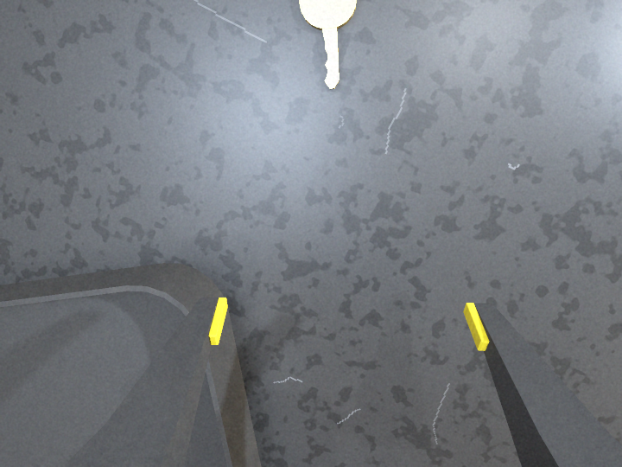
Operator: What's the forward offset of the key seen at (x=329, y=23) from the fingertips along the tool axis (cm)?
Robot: 9.0 centimetres.
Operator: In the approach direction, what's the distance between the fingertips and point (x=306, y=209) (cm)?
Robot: 6.4 centimetres.
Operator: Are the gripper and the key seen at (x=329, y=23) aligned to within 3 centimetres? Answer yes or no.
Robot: No.
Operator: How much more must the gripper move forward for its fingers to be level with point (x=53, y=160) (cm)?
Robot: 8.1 centimetres.
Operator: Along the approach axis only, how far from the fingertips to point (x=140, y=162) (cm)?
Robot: 7.8 centimetres.
